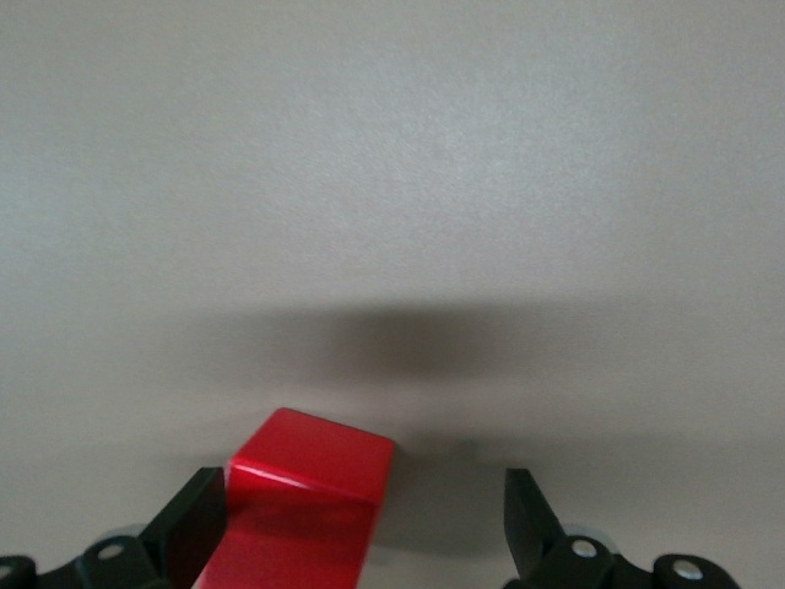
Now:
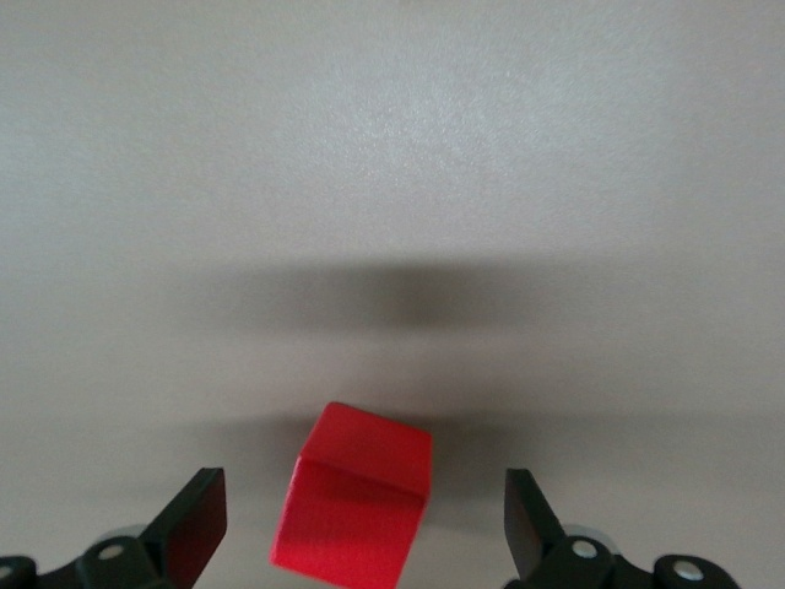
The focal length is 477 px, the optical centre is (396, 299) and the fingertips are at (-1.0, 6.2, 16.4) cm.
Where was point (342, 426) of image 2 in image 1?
[287, 430]
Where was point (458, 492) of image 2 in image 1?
[438, 512]
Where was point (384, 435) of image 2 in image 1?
[338, 439]
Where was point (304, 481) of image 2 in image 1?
[238, 486]
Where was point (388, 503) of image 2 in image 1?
[335, 513]
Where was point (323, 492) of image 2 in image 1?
[259, 501]
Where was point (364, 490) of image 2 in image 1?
[307, 497]
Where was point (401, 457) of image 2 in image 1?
[355, 462]
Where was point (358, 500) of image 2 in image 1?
[301, 509]
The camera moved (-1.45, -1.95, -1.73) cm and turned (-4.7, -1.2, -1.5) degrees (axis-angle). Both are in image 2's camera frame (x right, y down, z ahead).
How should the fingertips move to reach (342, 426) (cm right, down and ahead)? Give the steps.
In image 1: (287, 430)
Lens distortion: small
Corrected for the turn = (287, 430) rotated by (4.7, 1.2, 1.5) degrees = (297, 386)
Disparity in x = 297 - 342 = -45 px
Pixels from centre = 297 - 396 = -99 px
Depth = (focal length * move right - pixels from centre * move ahead) / disparity = (477 * (-1.45) - (-99) * (-1.73)) / (-45) = (-691.65 - 171.27) / (-45) = -862.92 / (-45) = 19.2 cm
Right of the camera = (x - centre x) * depth / focal length = (342 - 396) * 19.2 / 477 = -2.2 cm
Down from the camera = (y - centre y) * depth / focal length = (426 - 299) * 19.2 / 477 = 5.1 cm
Offset = (right, down, depth) - fingertips = (-2.2, 5.1, 19.2) - (-1.0, 6.2, 16.4) = (-1.2, -1.1, 2.8) cm
Would closing now pinch that exact spot? no
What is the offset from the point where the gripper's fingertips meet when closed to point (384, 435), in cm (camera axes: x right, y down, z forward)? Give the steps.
In image 1: (338, 439)
Lens distortion: small
Corrected for the turn = (338, 439) rotated by (4.7, 1.2, 1.5) degrees = (346, 396)
Disparity in y = 396 - 435 = -39 px
Pixels from centre = 396 - 299 = 97 px
Depth = (focal length * move down - pixels from centre * move ahead) / disparity = (477 * (-1.95) - 97 * (-1.73)) / (-39) = (-930.15 - (-167.81)) / (-39) = -762.34 / (-39) = 19.5 cm
Right of the camera = (x - centre x) * depth / focal length = (384 - 396) * 19.5 / 477 = -0.5 cm
Down from the camera = (y - centre y) * depth / focal length = (435 - 299) * 19.5 / 477 = 5.6 cm
Offset = (right, down, depth) - fingertips = (-0.5, 5.6, 19.5) - (-1.0, 6.2, 16.4) = (0.5, -0.6, 3.1) cm
Would closing now pinch that exact spot? no
